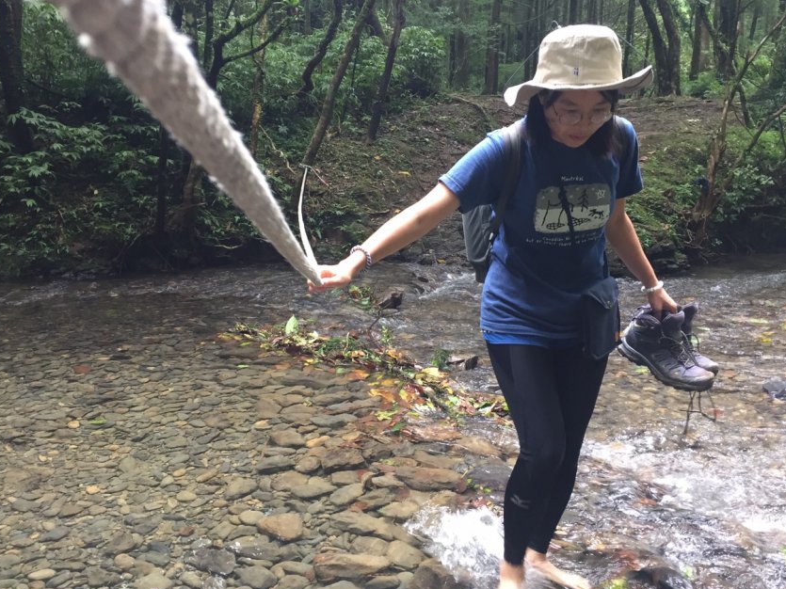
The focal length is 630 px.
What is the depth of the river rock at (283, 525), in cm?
305.9
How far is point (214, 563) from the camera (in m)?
2.83
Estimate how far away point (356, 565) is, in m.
2.79
